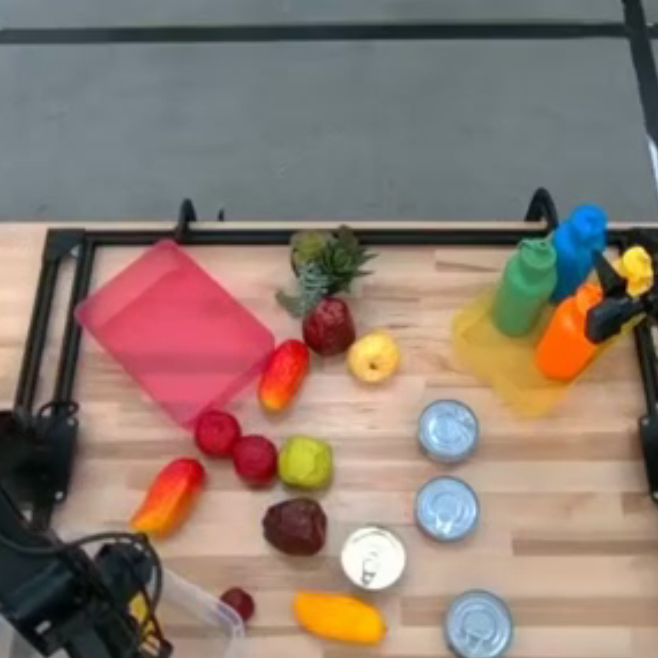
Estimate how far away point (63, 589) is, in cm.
63.7
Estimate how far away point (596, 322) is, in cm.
76.8
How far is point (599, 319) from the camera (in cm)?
76.5
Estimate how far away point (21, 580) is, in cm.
62.9
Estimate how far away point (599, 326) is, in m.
0.77
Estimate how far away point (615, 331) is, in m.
0.79
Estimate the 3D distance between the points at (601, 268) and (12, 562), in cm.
65.8
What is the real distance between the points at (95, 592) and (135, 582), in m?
0.11
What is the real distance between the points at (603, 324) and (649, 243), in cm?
13.5
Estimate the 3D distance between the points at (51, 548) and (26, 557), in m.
0.02
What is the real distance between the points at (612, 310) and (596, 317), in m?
0.02
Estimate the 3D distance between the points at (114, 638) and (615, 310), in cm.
58.7
